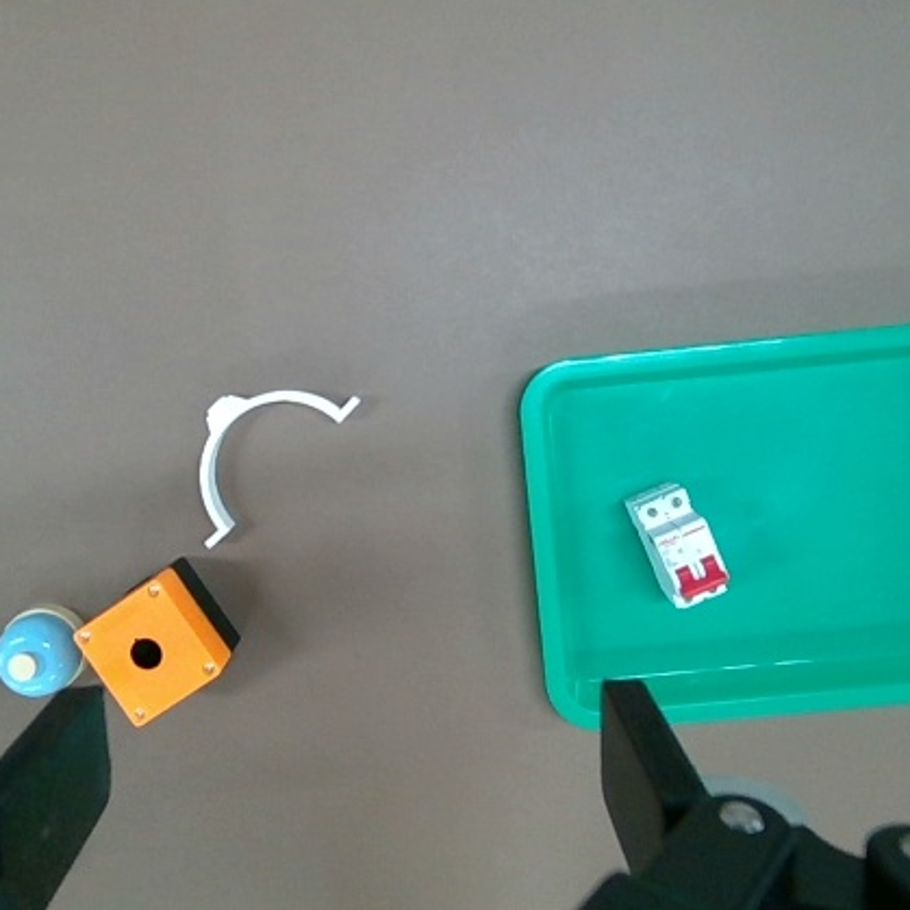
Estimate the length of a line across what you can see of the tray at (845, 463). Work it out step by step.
Real span ~ 26.3 cm
Edge pixels: (758, 341), (794, 711)
Span in pixels = sqrt((794 - 758)**2 + (711 - 341)**2) = 372 px
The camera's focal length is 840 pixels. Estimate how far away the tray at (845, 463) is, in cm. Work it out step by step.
Depth = focal length * real span / span in pixels = 840 * 26.3 / 372 = 59.4 cm
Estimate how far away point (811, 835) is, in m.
0.11
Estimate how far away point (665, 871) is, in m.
0.09
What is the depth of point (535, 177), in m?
0.59
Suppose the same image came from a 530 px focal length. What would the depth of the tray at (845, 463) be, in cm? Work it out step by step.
Depth = focal length * real span / span in pixels = 530 * 26.3 / 372 = 37.5 cm
